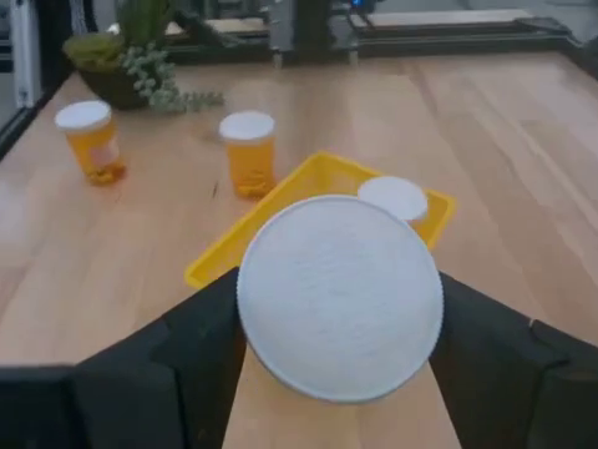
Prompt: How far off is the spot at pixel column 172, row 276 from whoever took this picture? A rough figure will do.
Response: approximately 0.30 m

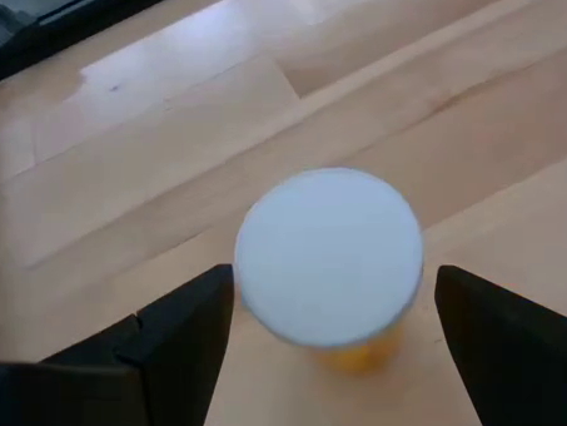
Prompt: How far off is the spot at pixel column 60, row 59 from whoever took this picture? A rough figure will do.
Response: approximately 0.28 m

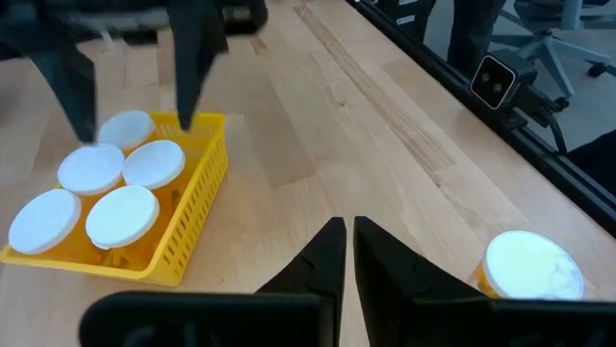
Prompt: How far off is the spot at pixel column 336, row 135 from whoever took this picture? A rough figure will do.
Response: approximately 0.33 m

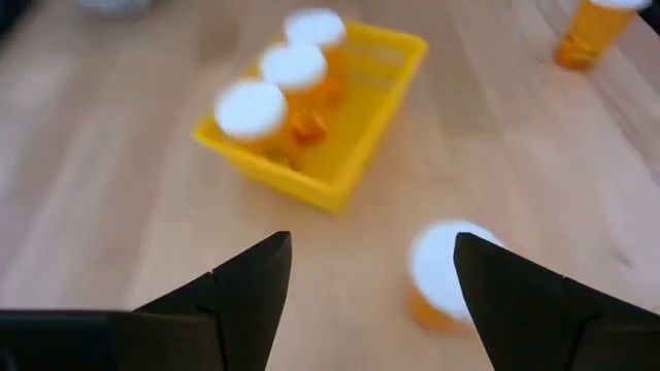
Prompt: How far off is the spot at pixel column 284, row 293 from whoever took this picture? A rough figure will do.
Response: approximately 0.10 m

